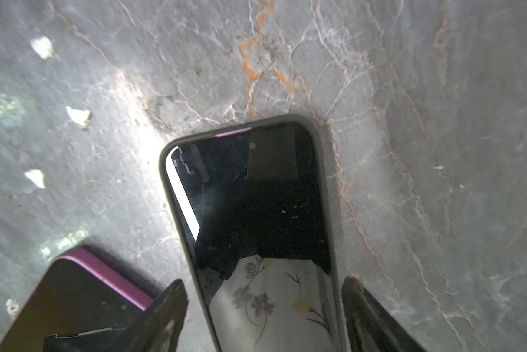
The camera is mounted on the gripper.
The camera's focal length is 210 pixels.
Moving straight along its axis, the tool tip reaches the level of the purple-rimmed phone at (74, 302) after 1.0 cm.
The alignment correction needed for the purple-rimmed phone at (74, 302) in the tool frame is 10.2 cm to the left and 2.1 cm down.
